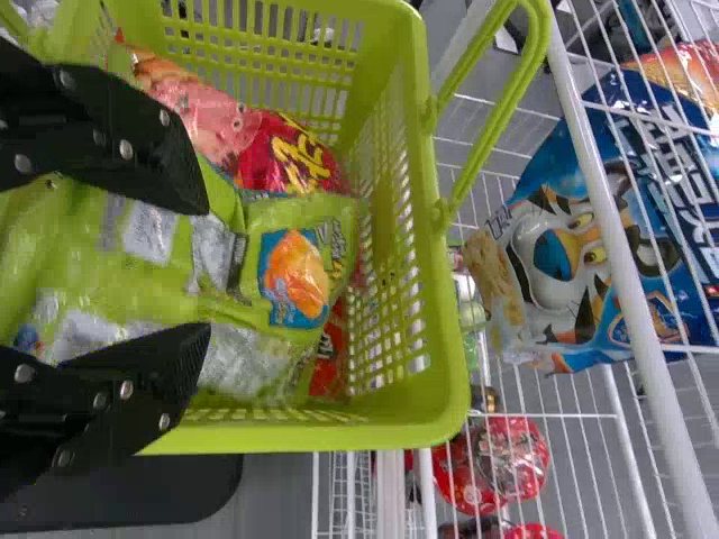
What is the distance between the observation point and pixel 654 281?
1.192 ft

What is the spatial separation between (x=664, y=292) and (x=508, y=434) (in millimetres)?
257

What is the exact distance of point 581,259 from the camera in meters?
0.41

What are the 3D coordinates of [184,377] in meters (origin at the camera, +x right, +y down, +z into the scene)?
(-0.062, 0.038, 0.152)

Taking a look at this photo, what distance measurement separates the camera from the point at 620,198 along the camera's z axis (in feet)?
1.29

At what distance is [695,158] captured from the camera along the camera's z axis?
35.9 centimetres

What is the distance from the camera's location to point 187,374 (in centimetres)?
15.3

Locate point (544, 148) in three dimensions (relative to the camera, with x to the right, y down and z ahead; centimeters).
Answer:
(19.5, -12.9, 47.9)

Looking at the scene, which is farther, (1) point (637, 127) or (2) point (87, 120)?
(1) point (637, 127)

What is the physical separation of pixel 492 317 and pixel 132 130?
1.467 feet

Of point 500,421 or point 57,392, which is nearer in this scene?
point 57,392

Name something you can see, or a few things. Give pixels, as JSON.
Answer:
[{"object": "red snack bag", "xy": [281, 156]}, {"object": "green snack bag", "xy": [298, 281]}]

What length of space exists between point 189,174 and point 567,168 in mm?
390

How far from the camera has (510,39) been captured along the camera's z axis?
204.9 cm

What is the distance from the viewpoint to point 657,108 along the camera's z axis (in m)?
0.38

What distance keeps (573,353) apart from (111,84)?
0.44 meters

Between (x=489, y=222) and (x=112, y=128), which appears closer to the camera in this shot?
(x=112, y=128)

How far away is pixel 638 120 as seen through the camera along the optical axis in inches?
15.10
